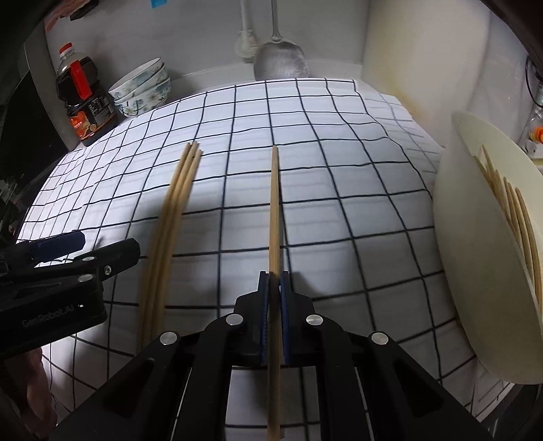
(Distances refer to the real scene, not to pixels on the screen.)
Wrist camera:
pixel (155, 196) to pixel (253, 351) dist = 17 centimetres
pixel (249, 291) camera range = 13 centimetres
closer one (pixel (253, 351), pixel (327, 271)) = Pixel (253, 351)
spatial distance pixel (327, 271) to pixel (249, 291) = 5 centimetres
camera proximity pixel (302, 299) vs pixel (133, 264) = Pixel (302, 299)
